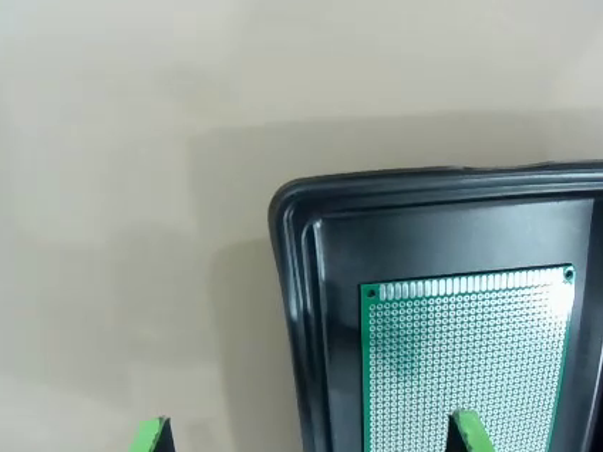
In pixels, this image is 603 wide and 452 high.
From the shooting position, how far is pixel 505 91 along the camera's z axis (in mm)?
153

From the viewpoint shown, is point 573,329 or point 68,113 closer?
point 68,113

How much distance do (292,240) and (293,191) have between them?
0.012 metres

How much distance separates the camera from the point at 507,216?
16.2 centimetres

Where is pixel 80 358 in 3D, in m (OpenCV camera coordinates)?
(-0.077, 0.045, 0.162)

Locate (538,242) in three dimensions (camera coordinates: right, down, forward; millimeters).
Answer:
(82, 5, 165)

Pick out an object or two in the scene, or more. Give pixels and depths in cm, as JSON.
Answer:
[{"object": "tray", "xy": [297, 346], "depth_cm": 13.4}]

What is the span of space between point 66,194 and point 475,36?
0.138 meters

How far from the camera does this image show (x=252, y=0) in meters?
0.142

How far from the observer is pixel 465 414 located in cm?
12.9

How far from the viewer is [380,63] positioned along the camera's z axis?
149 millimetres

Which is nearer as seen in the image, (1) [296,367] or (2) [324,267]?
(1) [296,367]

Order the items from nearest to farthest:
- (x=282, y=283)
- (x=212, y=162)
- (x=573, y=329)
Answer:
(x=282, y=283)
(x=212, y=162)
(x=573, y=329)

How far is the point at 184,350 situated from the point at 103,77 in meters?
0.092

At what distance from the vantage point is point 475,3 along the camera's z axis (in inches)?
5.78

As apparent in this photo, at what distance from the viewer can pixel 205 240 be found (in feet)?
0.515

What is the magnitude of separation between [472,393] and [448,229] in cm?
6.4

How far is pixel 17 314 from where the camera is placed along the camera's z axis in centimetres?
15.7
